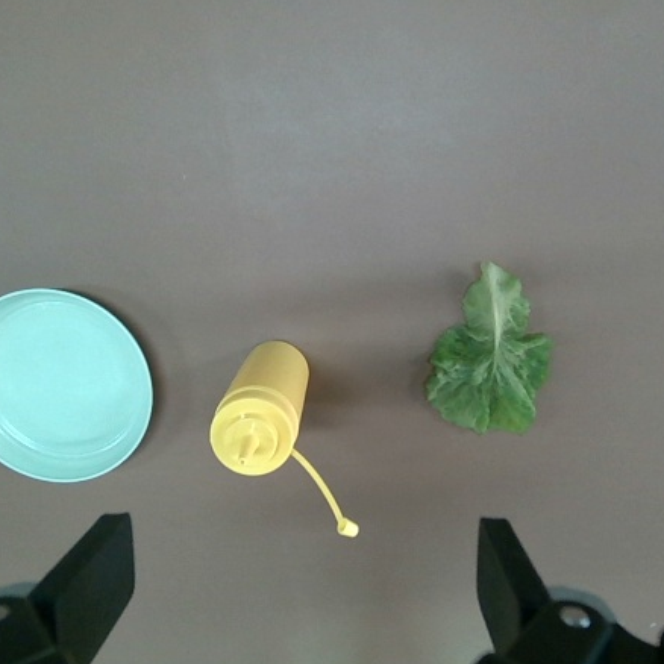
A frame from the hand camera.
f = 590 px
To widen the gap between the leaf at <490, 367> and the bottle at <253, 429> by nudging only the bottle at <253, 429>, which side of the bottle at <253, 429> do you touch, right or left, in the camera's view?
right
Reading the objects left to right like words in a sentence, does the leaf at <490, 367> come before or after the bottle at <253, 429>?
after
